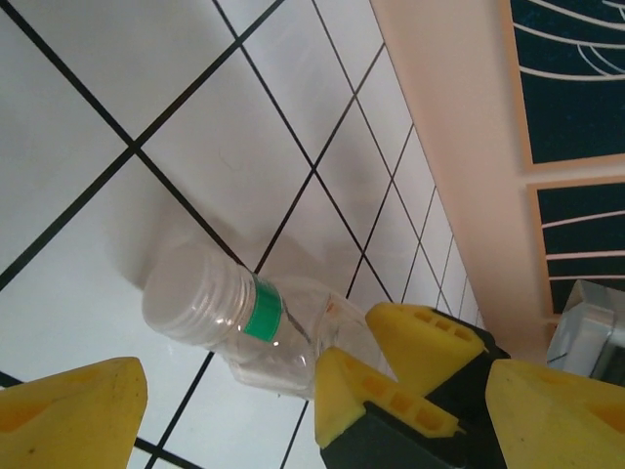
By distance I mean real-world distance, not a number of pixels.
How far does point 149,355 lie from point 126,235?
0.184 feet

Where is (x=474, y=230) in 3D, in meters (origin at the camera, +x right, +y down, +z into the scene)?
(0.259, -0.010, 0.609)

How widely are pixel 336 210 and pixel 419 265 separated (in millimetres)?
193

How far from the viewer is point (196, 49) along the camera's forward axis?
204 mm

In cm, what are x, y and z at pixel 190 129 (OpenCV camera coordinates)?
(-6.2, -5.6, 20.0)

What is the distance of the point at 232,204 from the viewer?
222mm

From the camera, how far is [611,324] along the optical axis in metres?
0.132

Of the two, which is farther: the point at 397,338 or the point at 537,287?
the point at 537,287

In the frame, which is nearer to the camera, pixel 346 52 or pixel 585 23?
pixel 346 52

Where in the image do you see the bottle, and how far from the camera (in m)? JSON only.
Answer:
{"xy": [225, 312], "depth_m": 0.159}

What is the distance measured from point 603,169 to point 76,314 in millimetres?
549

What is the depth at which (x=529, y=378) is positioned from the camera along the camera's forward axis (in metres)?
0.078

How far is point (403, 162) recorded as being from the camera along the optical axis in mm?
430

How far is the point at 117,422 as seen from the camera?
8.2 cm

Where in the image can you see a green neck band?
[263,310]

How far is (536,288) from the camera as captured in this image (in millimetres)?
660

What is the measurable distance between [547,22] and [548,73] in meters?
0.052

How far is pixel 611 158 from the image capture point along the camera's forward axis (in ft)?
1.453

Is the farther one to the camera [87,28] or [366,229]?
[366,229]
